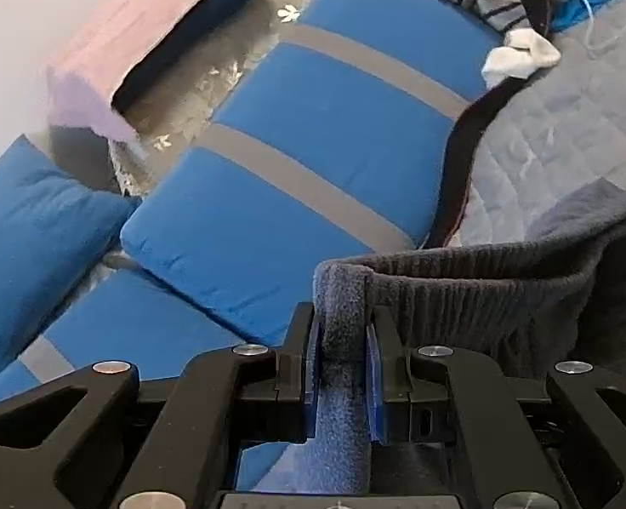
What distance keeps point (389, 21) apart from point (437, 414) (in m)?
0.874

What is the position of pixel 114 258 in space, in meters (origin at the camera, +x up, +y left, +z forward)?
(-0.010, 0.284, 0.881)

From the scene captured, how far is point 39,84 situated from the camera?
41.68 inches

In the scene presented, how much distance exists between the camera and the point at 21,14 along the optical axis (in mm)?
1051

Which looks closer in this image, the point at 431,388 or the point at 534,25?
the point at 431,388

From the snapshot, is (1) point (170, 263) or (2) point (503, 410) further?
(1) point (170, 263)

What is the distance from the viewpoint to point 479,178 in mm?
731

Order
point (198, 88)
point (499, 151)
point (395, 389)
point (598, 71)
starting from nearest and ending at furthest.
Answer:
point (395, 389) < point (598, 71) < point (499, 151) < point (198, 88)

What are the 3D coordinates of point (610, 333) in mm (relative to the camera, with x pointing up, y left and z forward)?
(-50, -173, 343)

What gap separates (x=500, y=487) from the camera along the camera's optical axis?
0.065 m

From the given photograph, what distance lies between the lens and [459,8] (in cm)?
90.7

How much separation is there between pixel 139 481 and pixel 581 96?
0.657m

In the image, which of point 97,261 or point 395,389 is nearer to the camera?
point 395,389

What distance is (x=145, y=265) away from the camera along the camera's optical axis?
0.816 metres

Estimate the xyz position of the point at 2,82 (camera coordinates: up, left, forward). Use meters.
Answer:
(0.301, 0.575, 1.036)

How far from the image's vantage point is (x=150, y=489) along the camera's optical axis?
0.068 metres

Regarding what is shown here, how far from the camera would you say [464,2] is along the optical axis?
3.013ft

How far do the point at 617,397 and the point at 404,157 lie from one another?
2.449 ft

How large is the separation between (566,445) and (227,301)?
0.702m

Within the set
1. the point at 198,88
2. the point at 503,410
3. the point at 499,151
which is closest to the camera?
the point at 503,410

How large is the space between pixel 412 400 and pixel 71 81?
933mm

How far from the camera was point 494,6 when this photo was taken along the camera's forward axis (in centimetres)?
88.7

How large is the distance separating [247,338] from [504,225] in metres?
0.342
